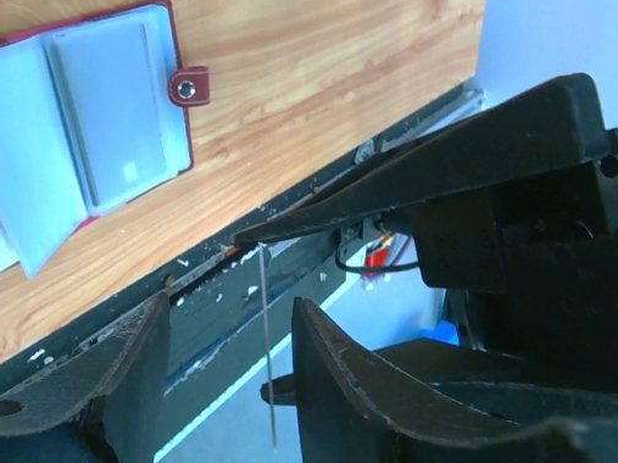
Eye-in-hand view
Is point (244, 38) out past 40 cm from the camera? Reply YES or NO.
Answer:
NO.
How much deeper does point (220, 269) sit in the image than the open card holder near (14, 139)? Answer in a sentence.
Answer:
How much farther point (220, 269) is than the open card holder near (14, 139) from the camera: 18.6 cm.
